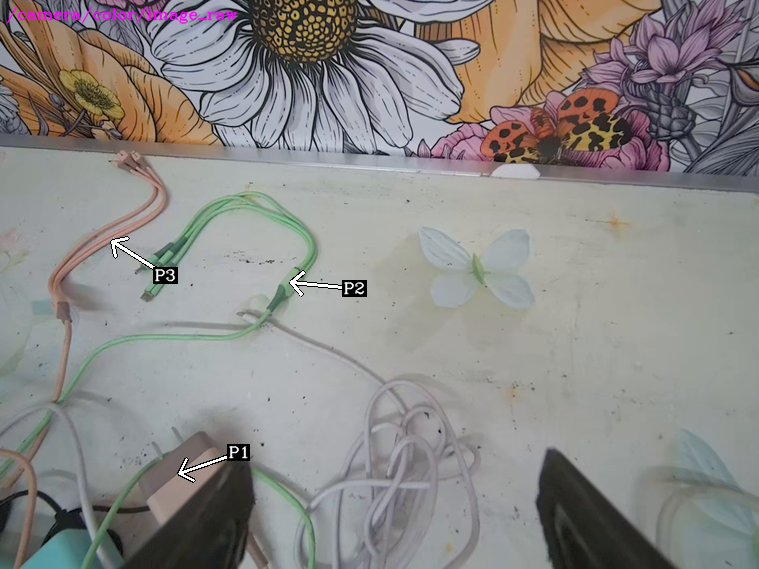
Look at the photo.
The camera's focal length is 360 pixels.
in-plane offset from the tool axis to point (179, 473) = left: 12.9 centimetres; down: 11.8 centimetres
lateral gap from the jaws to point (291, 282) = left: 8.6 centimetres
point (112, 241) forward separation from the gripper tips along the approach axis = 26.9 centimetres
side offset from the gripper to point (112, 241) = left: 27.4 centimetres
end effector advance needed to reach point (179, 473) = 8.3 centimetres
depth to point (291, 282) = 31.3 centimetres
